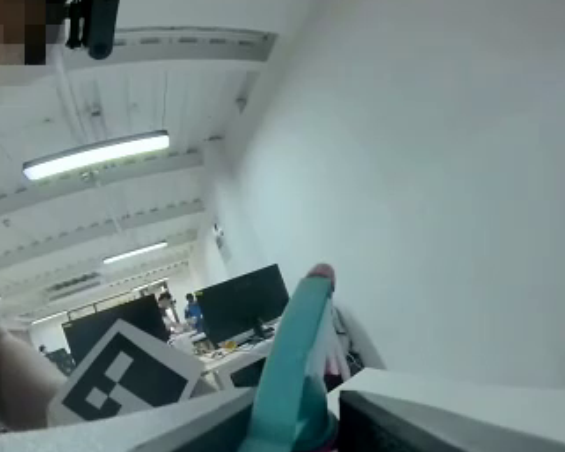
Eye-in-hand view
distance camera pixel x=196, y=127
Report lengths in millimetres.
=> 2774 millimetres
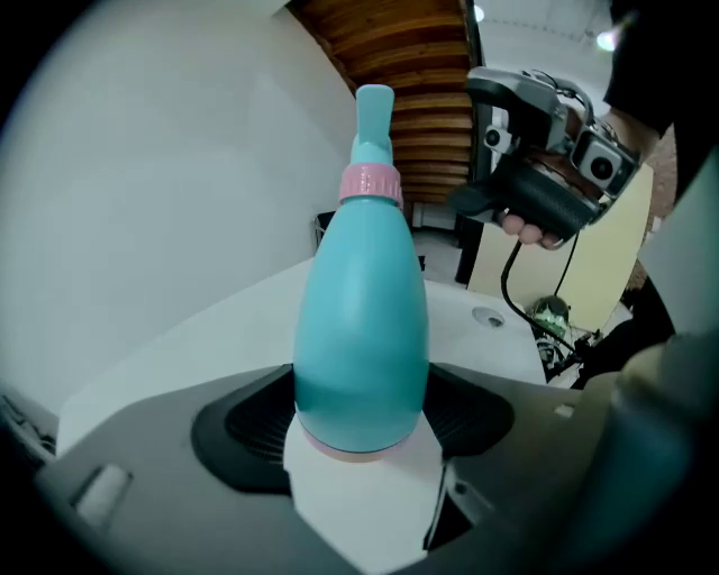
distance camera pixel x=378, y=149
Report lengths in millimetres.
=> 61 millimetres
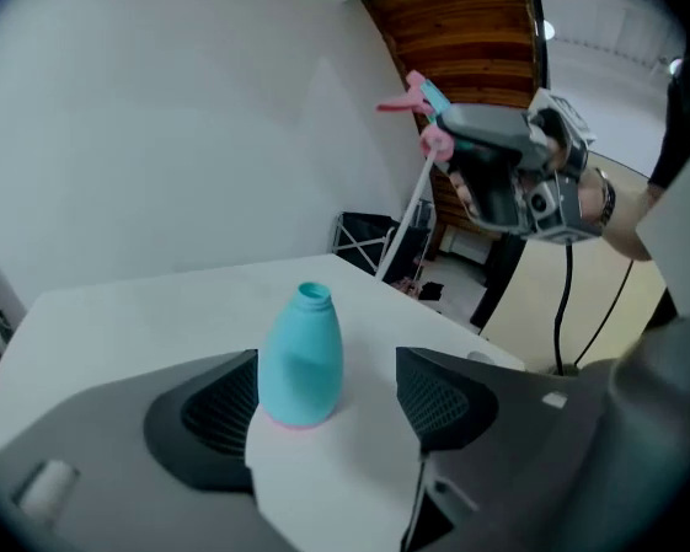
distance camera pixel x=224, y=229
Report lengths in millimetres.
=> 906 millimetres
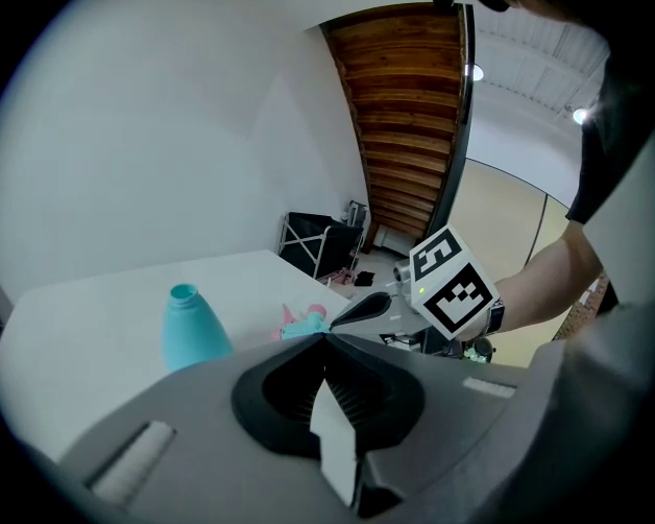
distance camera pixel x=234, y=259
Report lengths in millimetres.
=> 460 millimetres
